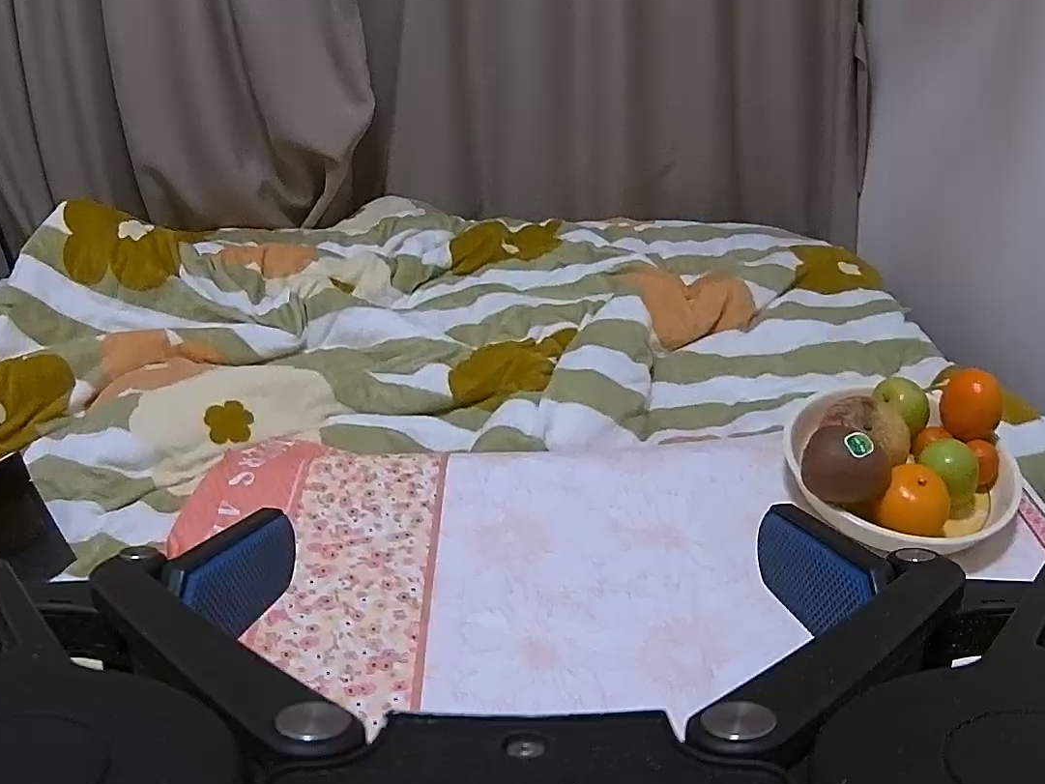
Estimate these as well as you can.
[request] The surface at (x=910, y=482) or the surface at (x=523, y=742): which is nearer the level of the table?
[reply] the surface at (x=910, y=482)
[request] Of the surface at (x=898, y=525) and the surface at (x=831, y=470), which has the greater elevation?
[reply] the surface at (x=831, y=470)
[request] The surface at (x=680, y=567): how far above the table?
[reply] 0.0 inches
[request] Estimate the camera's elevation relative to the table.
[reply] 13.9 inches
